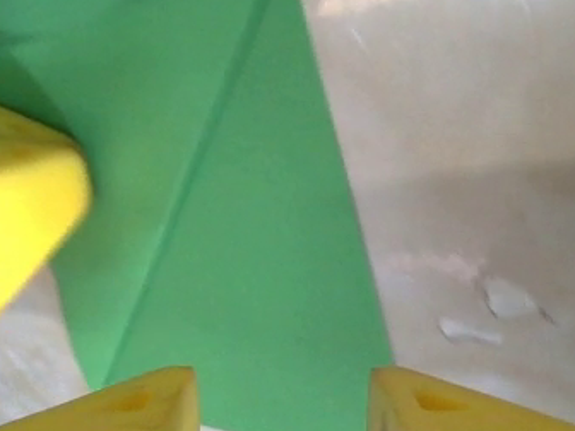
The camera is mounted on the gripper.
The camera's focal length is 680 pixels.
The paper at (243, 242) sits 4.3 cm from the gripper's fingertips.
